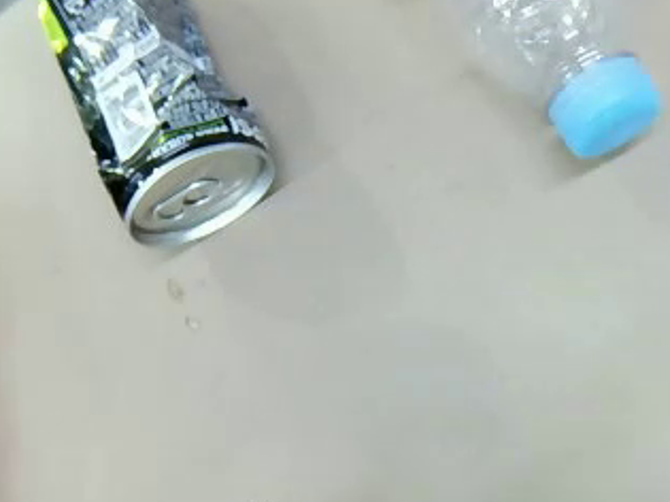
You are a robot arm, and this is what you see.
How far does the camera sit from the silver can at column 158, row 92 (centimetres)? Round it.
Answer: 24 cm
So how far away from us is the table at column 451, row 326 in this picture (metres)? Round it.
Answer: 0.24 m
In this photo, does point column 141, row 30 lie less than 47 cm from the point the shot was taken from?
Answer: yes
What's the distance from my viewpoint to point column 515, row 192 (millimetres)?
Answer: 248 mm
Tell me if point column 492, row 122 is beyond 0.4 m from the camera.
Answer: no
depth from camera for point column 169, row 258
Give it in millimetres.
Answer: 276 mm
